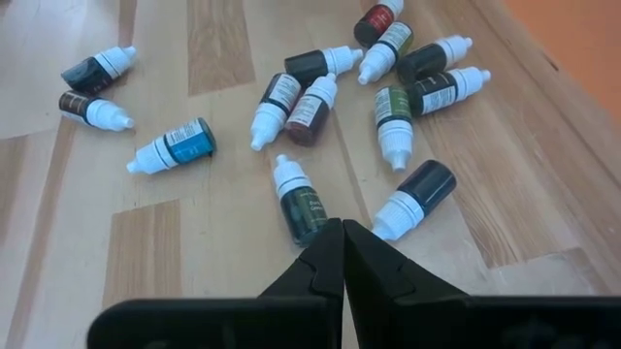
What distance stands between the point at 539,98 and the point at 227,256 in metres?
0.194

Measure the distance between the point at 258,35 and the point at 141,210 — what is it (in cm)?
14.7

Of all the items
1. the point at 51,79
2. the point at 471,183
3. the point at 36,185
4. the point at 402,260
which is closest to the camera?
the point at 402,260

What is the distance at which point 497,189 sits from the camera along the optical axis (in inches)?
6.17

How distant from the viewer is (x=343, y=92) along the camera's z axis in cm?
19.6

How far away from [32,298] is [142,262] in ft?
0.179

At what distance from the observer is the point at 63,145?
0.198m

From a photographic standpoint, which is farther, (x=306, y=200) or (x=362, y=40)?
(x=362, y=40)

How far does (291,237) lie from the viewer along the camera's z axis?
0.155 metres

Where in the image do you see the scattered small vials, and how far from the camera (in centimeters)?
(320, 92), 17.7 centimeters

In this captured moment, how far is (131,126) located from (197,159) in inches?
1.95

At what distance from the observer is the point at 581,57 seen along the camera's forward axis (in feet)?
0.630

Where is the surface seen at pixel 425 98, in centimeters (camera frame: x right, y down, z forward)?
(6.1, -4.2, 16.8)

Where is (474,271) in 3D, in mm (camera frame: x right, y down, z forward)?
(73, 43, 139)

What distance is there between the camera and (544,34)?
205mm

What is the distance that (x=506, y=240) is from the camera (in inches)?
5.69

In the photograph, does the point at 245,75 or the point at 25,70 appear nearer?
the point at 245,75

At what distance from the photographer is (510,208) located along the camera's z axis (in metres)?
0.151
